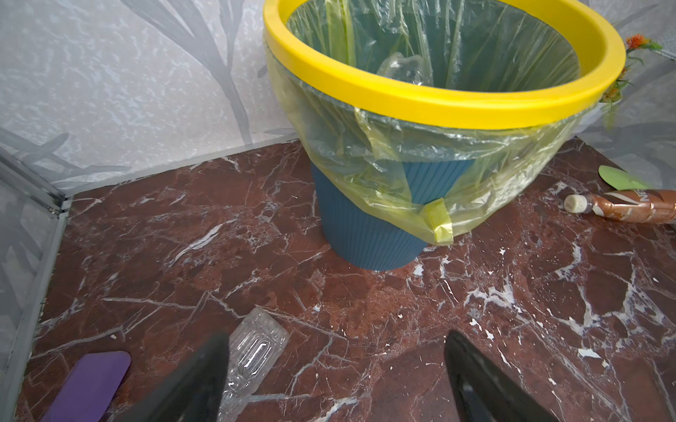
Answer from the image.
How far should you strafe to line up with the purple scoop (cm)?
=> My estimate is 29.1 cm to the left.
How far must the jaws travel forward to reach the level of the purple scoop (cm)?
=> Close to 8.7 cm.
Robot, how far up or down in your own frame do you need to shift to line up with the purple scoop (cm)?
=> That's 21.6 cm down, gripper frame.
